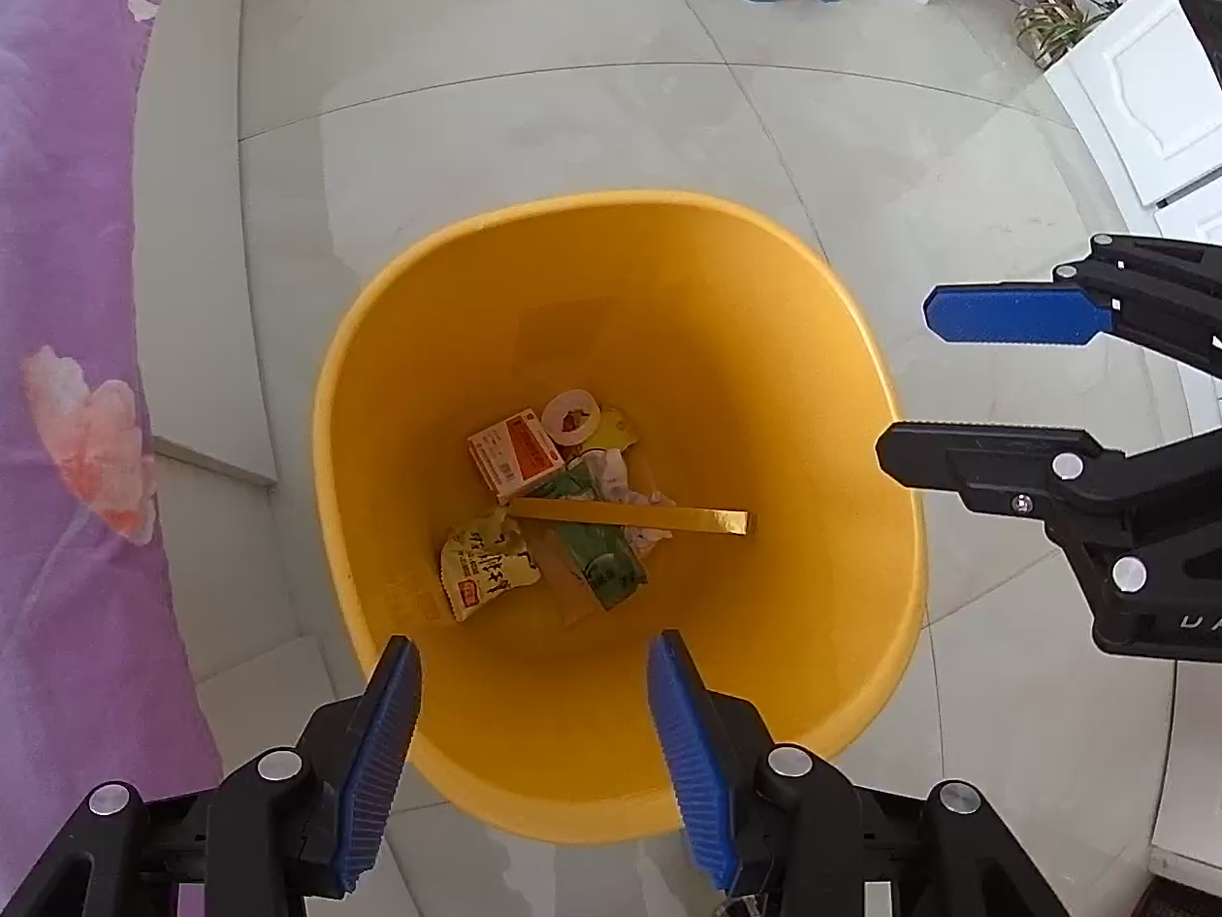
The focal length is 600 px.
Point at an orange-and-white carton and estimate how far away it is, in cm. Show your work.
Pixel: (520, 453)
Edges: (481, 476), (547, 434)
Apparent size = √((547 − 481)² + (476 − 434)²) = 78 px
True size ≈ 5.1 cm
Depth = focal length × true size / apparent size = 600 × 5.1 / 78 = 39.2 cm
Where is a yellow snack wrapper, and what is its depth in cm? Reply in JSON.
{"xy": [485, 574], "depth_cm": 36.0}
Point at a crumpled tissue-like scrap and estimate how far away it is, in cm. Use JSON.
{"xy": [611, 473], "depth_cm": 38.3}
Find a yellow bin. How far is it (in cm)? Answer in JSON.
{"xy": [877, 638], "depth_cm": 19.8}
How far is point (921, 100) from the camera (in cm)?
67.2
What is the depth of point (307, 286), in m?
0.56
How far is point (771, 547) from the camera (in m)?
0.30
